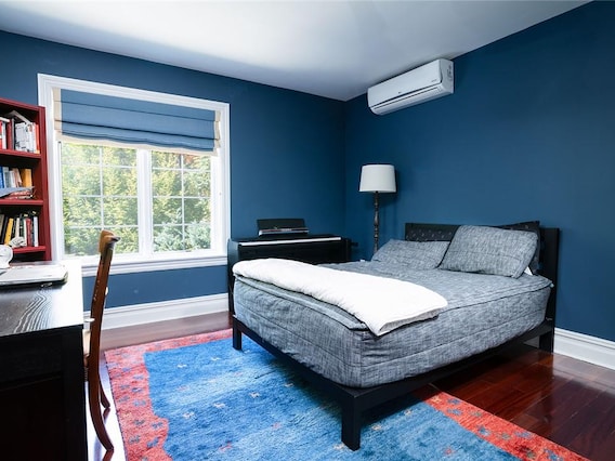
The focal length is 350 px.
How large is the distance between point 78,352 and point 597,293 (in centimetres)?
308

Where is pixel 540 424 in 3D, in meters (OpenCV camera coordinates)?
(1.14, 0.95, 1.76)

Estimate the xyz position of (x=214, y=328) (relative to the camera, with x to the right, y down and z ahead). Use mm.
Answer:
(-840, 886, 3140)

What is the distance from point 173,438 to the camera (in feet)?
5.21

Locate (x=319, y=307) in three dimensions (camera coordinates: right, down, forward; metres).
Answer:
(0.06, 0.39, 1.75)

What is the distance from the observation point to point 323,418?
1767 mm

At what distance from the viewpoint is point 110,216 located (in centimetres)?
324

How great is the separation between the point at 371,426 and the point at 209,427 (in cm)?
78

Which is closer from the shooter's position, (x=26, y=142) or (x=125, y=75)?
(x=26, y=142)

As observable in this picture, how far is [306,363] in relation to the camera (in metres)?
1.80

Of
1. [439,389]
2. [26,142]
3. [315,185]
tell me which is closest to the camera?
[439,389]

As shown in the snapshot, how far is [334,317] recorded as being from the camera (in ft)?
5.38

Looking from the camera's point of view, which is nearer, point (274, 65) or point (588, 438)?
point (588, 438)

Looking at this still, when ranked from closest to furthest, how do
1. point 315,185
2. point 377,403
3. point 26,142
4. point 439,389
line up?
point 377,403 < point 439,389 < point 26,142 < point 315,185

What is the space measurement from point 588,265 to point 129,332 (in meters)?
3.63

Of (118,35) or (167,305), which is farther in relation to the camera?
(167,305)

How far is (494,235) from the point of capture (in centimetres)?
281

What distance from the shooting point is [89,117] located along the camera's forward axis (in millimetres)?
2986

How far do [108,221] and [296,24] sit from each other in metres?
2.39

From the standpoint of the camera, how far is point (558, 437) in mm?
1660

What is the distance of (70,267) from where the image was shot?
65.3 inches

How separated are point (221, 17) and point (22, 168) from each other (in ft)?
6.40

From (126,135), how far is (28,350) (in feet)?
9.35
